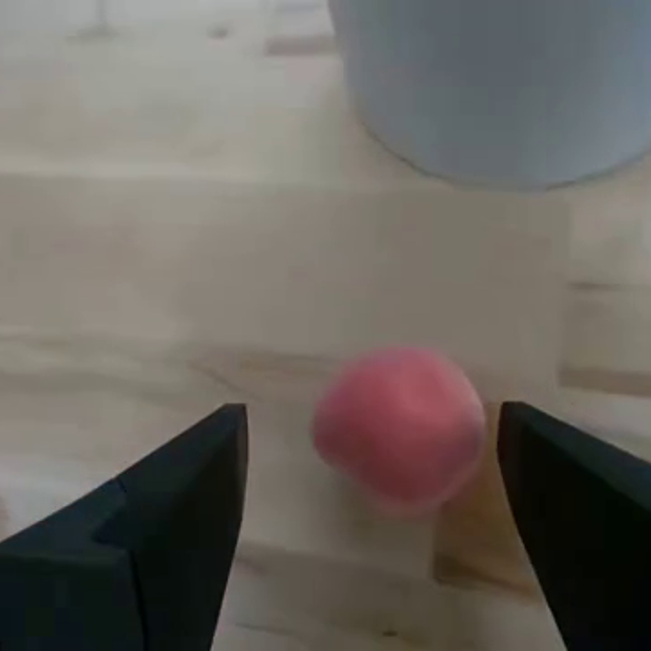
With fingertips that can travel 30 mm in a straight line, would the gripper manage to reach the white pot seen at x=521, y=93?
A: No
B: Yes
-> A
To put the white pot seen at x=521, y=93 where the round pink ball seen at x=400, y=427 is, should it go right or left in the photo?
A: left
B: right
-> A
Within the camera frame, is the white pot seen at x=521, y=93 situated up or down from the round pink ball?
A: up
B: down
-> A
